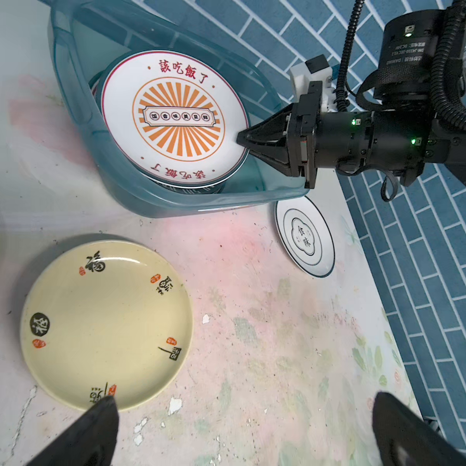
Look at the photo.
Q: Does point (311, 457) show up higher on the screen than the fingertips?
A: no
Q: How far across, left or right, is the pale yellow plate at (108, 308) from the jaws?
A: left: 13.8 centimetres
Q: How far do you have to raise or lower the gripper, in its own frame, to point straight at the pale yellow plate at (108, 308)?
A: down: 7.8 centimetres
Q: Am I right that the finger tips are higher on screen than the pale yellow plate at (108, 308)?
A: no
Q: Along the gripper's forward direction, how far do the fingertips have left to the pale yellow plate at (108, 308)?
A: 14.6 centimetres
